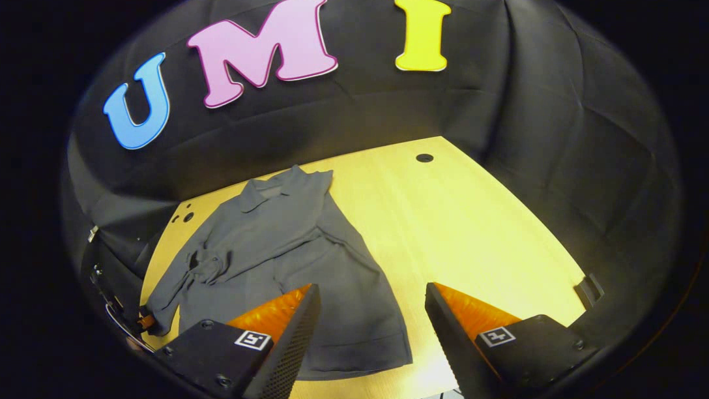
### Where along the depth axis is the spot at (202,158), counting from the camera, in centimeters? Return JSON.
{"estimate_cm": 54.4}

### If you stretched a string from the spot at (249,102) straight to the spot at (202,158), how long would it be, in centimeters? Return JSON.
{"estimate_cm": 28.3}

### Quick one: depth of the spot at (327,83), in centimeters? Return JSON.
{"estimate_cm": 45.3}

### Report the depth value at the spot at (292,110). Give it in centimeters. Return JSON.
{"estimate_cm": 50.1}

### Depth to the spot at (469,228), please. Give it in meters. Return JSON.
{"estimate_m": 0.363}

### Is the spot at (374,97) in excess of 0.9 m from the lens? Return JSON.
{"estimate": false}

